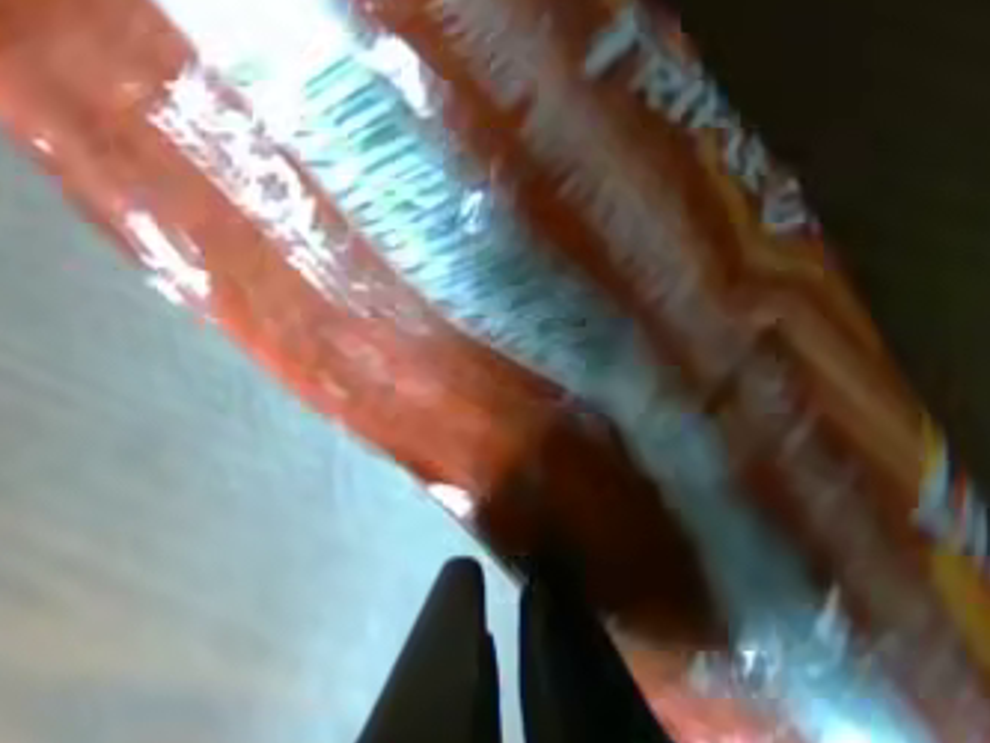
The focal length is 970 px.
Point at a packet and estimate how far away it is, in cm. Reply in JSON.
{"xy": [429, 194], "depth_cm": 7.1}
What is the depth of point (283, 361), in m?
0.09
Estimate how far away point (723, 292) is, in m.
0.07
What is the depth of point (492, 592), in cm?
11.8
